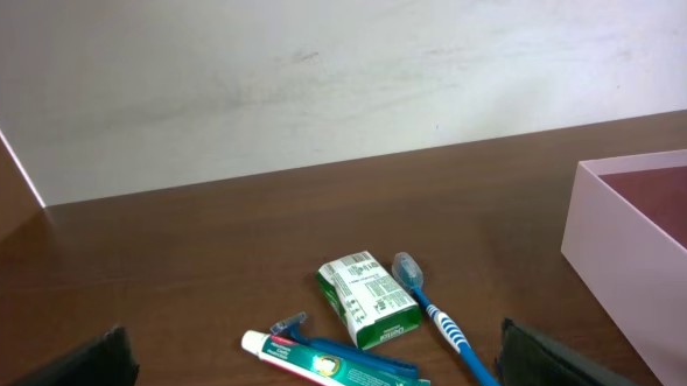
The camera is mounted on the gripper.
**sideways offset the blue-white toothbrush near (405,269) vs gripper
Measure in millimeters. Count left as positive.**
-77

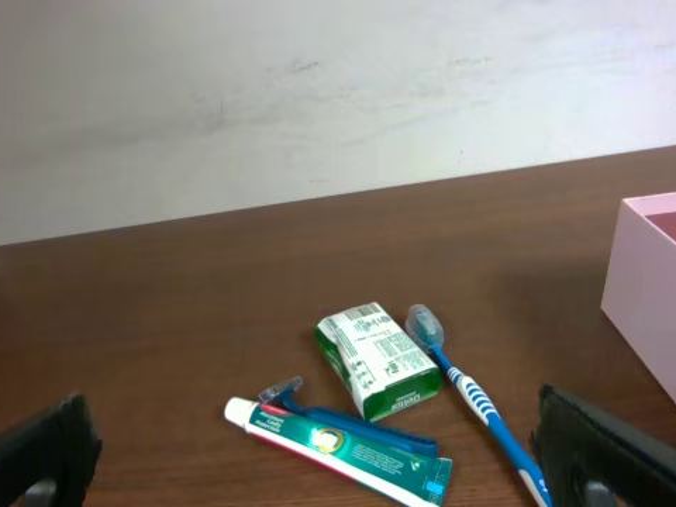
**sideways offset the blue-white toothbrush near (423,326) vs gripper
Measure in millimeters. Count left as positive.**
-77

